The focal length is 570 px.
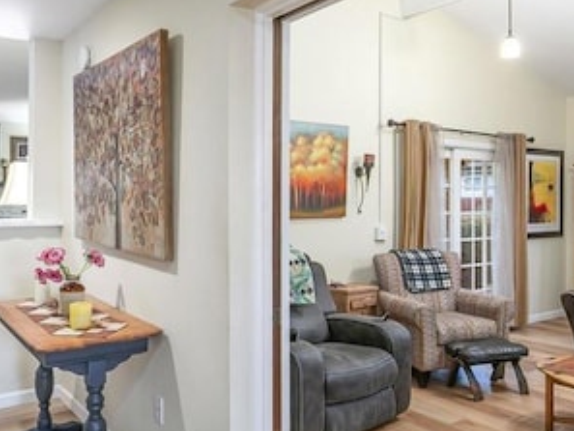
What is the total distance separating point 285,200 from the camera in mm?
2025

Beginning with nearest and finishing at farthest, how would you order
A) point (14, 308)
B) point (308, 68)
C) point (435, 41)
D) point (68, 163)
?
point (14, 308) → point (68, 163) → point (308, 68) → point (435, 41)

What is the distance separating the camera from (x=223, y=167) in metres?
2.03

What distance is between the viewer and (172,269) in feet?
7.88

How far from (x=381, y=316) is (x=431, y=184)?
139 cm

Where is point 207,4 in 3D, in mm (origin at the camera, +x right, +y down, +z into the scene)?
(-292, -777, 2096)

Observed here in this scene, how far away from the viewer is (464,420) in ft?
11.8

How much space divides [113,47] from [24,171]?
134 cm

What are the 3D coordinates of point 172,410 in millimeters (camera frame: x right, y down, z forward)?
(-476, 812, 2399)

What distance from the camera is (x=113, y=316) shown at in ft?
9.20

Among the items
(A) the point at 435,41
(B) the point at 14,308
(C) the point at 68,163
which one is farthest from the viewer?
(A) the point at 435,41

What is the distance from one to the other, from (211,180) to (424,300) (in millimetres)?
2959

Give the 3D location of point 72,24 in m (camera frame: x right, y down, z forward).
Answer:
(-1.28, -1.15, 3.40)

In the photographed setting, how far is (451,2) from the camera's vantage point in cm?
478

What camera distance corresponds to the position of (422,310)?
13.4 ft

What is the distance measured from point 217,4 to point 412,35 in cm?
364

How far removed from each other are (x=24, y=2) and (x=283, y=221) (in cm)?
207

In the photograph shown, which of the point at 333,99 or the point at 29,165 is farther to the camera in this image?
the point at 333,99

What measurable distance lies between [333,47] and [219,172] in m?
2.97

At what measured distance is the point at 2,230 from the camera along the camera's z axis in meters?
3.59

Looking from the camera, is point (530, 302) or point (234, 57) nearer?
point (234, 57)

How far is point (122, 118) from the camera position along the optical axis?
2.72 metres

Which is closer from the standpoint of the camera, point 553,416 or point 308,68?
point 553,416
